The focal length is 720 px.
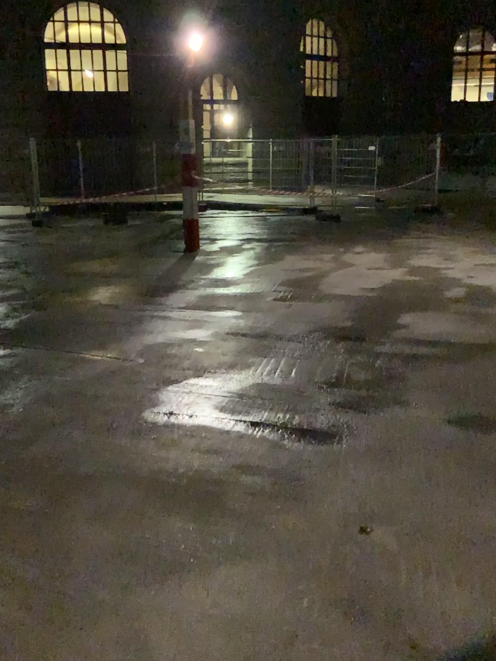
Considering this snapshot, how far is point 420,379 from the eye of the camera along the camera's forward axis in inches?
177

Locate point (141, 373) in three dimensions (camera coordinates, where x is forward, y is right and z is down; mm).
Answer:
(4640, -690, 275)

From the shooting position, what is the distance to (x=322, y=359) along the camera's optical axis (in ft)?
16.2

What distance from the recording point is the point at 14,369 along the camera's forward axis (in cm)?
467

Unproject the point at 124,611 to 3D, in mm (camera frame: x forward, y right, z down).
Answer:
(2162, -370, 843)

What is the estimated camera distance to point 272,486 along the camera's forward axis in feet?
9.87

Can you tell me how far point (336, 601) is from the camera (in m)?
2.21

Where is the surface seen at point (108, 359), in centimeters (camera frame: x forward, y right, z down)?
(493, -96, 20)

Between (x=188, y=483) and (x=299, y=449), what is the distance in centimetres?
62

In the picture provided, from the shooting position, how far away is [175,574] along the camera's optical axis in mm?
2359

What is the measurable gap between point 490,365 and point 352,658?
314cm

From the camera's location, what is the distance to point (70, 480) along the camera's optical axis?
10.0 feet

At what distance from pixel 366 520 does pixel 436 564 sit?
14.3 inches

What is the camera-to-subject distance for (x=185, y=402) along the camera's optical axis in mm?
4070

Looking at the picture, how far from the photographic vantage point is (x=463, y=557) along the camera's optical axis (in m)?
2.44
